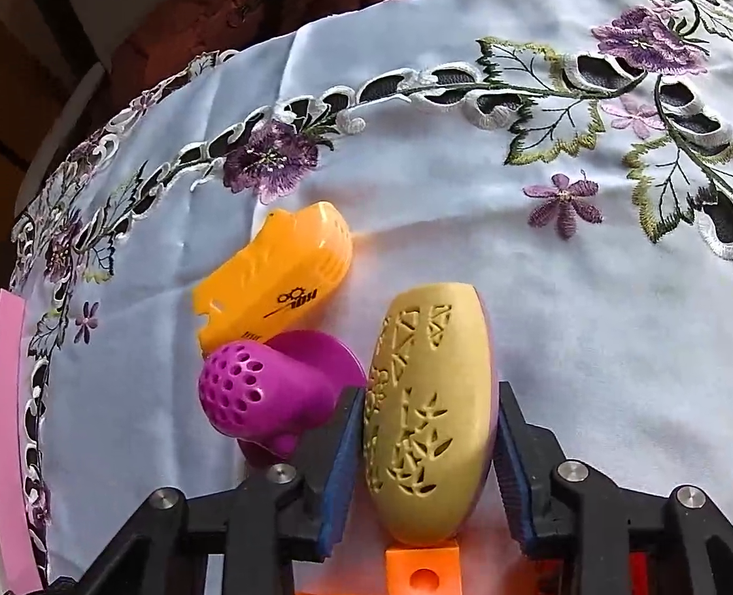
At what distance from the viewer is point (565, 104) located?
144 millimetres

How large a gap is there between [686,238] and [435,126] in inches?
4.51

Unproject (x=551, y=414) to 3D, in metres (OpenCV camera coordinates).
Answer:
(0.055, 0.036, 0.108)

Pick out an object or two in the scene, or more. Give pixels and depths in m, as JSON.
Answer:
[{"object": "yellow carved egg-shaped shell", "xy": [428, 422], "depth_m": 0.095}]

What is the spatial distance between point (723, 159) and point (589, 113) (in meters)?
0.063

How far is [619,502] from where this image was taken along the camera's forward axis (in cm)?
6.1

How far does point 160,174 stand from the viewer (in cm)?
23.6

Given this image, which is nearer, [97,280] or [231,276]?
[231,276]

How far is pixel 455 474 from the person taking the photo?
0.294 ft

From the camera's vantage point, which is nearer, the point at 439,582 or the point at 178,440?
the point at 439,582

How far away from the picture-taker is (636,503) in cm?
6.4

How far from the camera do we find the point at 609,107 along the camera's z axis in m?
0.136

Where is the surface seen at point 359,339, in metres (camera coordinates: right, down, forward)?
(-0.003, 0.015, 0.141)

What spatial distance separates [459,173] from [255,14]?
0.455m

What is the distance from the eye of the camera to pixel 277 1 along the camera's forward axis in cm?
40.6

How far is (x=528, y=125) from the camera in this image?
0.484ft

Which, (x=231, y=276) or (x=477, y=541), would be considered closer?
(x=477, y=541)

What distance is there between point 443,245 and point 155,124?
274 mm
